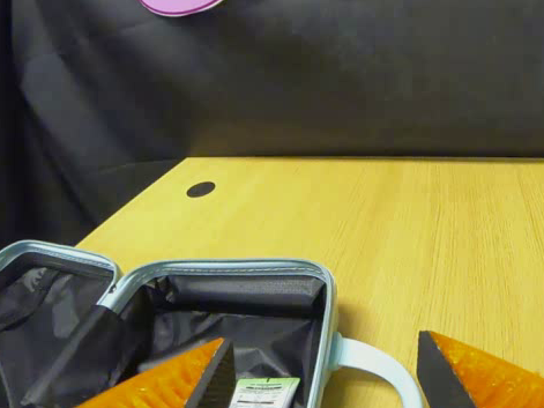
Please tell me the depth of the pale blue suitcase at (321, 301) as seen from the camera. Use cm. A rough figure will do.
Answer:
32 cm
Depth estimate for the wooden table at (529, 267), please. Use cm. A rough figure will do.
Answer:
34 cm
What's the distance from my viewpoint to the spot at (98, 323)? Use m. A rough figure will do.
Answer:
0.30 m
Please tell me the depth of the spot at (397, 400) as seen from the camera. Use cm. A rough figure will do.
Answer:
26 cm
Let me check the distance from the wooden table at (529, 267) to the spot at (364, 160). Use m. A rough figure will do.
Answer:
0.37 m
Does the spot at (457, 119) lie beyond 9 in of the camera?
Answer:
yes
